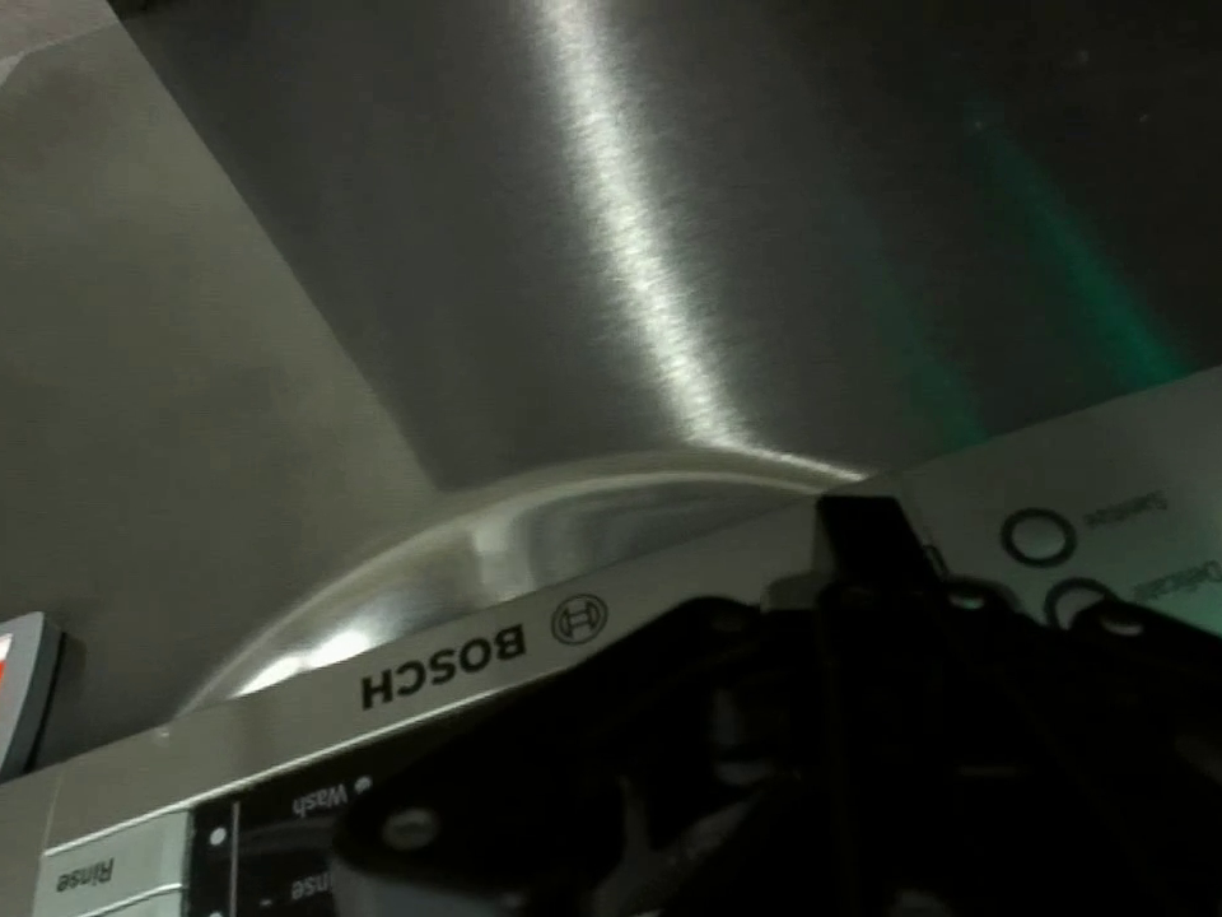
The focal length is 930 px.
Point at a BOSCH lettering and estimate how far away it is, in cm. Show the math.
Location: (399, 683)
Edge pixels: (361, 694), (524, 638)
Span in the image = √((524 - 361)² + (694 - 638)²) = 172 px
Physical span ≈ 3.4 cm
Distance = focal length × physical span / span in the image = 930 × 3.4 / 172 = 18.4 cm
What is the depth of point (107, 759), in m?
0.190
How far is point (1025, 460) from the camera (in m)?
0.187
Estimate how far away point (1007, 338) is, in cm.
23.2
